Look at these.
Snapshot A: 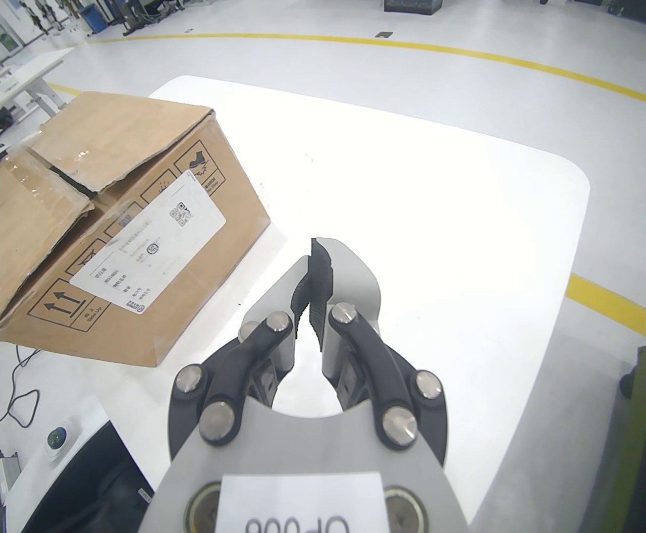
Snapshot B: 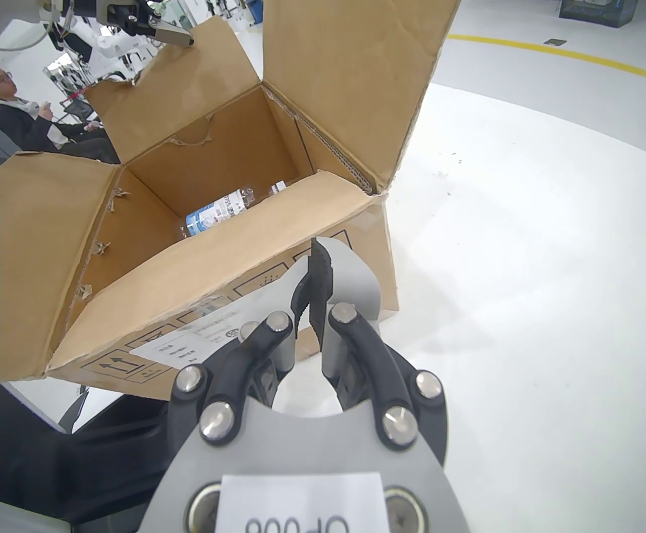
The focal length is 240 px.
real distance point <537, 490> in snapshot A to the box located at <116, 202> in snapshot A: 105.9 centimetres
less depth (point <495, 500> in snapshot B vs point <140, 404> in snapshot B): Point <495, 500> in snapshot B
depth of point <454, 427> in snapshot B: 18.7 centimetres
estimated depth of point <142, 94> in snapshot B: 32.3 centimetres
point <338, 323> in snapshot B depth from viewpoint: 8.1 centimetres
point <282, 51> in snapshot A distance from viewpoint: 202.2 centimetres
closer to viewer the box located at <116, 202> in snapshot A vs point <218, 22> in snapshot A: The box located at <116, 202> in snapshot A
